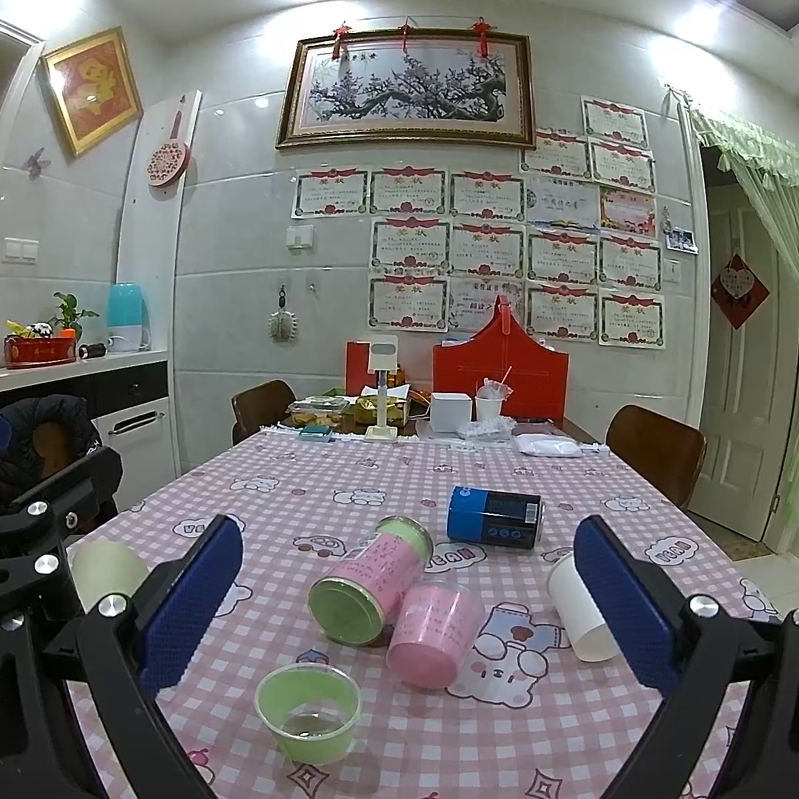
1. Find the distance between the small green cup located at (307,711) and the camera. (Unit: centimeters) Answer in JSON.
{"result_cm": 22.3}
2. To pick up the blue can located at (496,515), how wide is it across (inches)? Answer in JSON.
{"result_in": 2.6}
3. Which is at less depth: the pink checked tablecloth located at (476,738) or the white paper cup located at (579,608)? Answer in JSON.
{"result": "pink checked tablecloth"}
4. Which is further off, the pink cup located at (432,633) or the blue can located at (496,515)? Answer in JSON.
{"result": "blue can"}
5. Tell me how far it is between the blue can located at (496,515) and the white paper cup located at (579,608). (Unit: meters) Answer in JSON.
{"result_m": 0.180}
